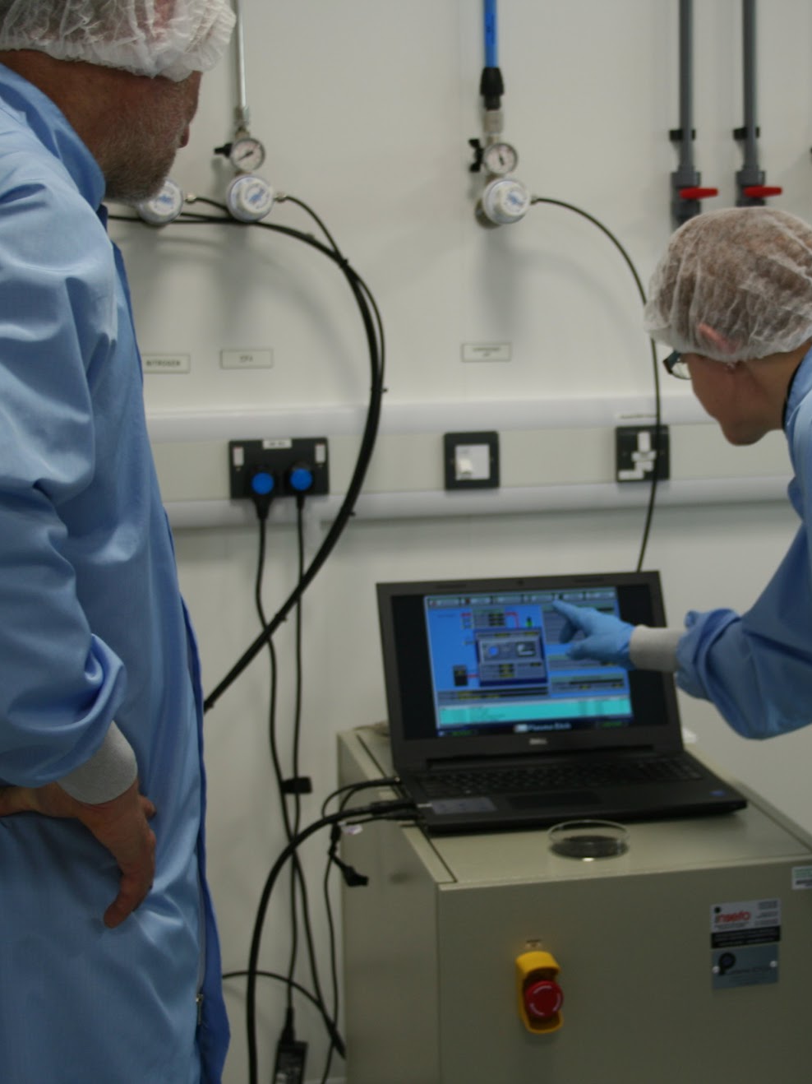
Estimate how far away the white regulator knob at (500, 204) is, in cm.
220.7
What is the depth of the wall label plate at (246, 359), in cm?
224.4
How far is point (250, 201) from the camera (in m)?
2.12
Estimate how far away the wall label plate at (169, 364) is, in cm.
220.9
